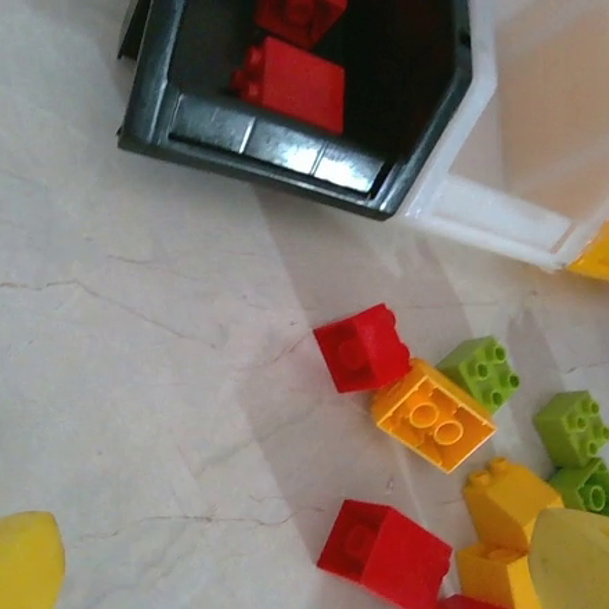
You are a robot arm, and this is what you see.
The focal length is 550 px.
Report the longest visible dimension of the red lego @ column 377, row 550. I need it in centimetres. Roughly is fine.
5 centimetres
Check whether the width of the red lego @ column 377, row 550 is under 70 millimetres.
Yes
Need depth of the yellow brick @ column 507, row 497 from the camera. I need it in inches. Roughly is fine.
10 inches
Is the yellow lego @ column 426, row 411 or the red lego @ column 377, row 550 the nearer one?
The red lego
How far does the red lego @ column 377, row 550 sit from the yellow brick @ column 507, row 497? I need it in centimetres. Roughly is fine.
9 centimetres
